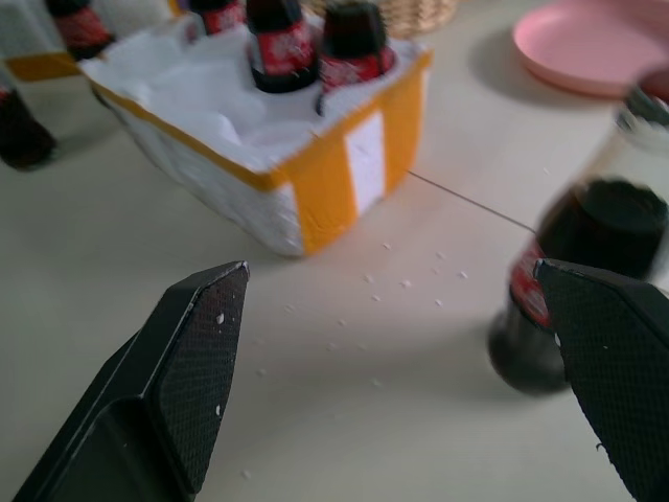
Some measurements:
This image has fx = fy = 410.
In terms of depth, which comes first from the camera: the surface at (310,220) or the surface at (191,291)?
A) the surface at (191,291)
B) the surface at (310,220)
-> A)
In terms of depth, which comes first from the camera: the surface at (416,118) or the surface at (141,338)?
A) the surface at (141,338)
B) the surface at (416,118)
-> A)
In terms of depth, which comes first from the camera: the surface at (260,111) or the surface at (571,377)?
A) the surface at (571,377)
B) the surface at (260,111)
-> A)
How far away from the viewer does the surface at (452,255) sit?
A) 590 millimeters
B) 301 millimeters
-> B)
